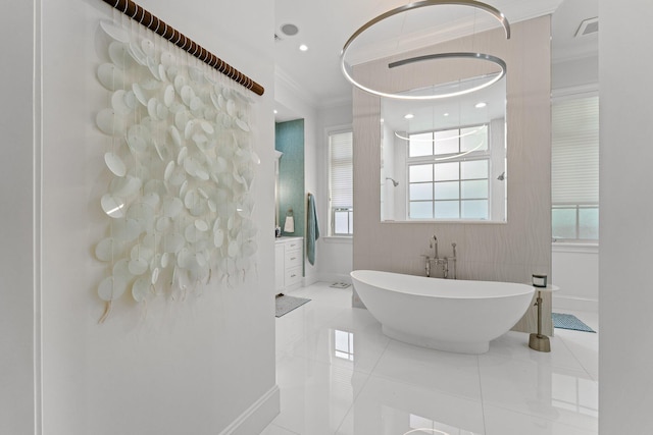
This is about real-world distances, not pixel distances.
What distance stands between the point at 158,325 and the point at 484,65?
11.9 ft

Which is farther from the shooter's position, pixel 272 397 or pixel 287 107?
pixel 287 107

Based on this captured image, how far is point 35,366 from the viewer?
69cm

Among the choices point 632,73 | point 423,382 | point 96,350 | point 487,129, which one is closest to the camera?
point 632,73

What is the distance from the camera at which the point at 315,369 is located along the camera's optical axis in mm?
2174

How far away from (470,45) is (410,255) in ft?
7.84

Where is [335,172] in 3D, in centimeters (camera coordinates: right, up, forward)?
(15, 80, 498)

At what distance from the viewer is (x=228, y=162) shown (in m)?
1.33

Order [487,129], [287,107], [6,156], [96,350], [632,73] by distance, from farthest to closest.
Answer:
1. [287,107]
2. [487,129]
3. [96,350]
4. [6,156]
5. [632,73]

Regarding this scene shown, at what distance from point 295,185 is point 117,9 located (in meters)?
3.86

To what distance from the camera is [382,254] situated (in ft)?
11.5

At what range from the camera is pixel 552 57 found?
11.4ft

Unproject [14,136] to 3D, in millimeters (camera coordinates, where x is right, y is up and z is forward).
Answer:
(-740, 194, 666)

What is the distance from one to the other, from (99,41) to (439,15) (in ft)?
10.3

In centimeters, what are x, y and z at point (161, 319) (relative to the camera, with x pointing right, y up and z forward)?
(-62, -39, 106)

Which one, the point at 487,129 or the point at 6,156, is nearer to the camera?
the point at 6,156

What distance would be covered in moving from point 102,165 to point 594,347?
3.64 metres

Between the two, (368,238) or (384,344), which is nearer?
(384,344)

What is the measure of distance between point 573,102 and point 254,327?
4.40 metres

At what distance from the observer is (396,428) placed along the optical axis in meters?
1.56

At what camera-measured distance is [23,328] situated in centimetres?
67

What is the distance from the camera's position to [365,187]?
3.60m

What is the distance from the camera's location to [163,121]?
3.40 ft
